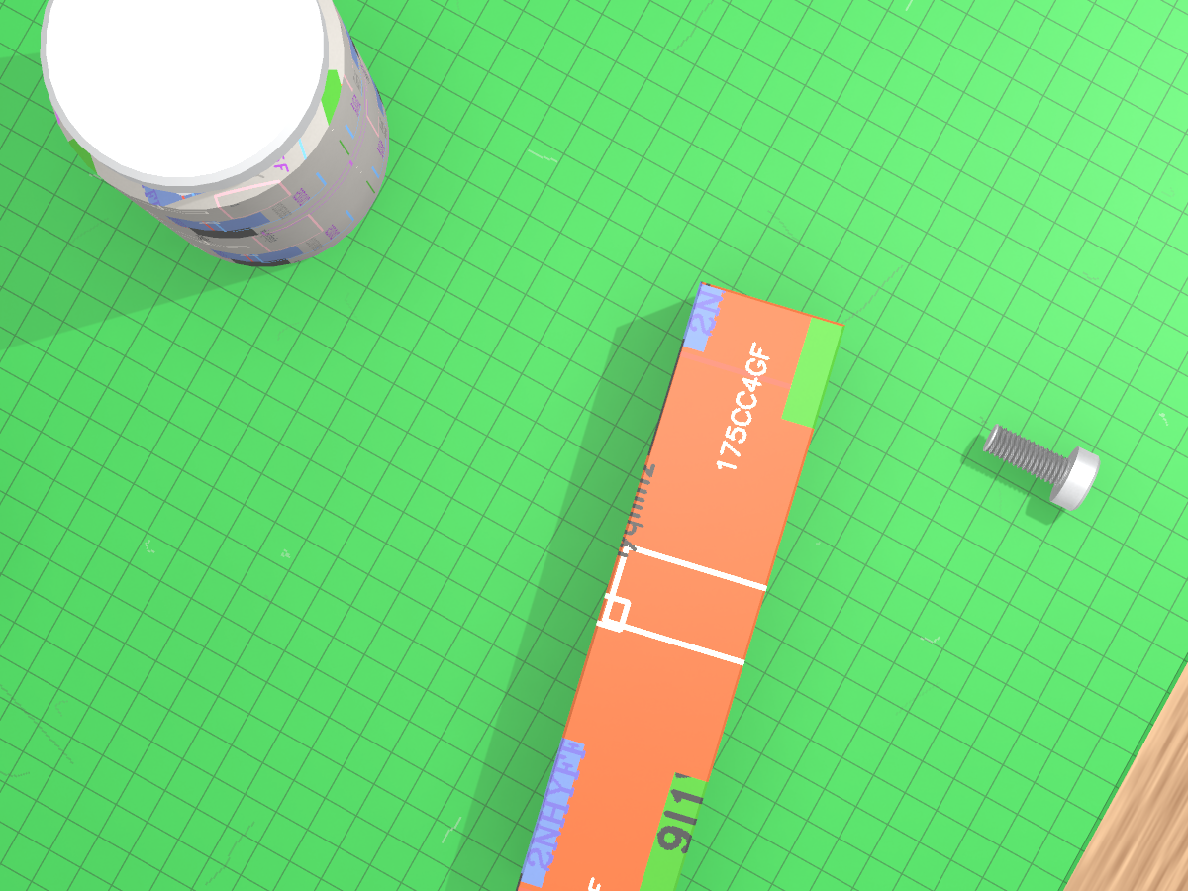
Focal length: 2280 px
**Give me the depth of the jar near (222, 118). Give it in cm. Round it. Answer in JSON.**
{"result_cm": 58}

**How far off is the bolt near (1047, 465) from whoever took this picture in cm? Round it. Answer in JSON.**
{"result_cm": 70}

**For this image, determine the depth of the spot at pixel (43, 42). Give it in cm. Round it. Answer in JSON.**
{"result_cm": 58}

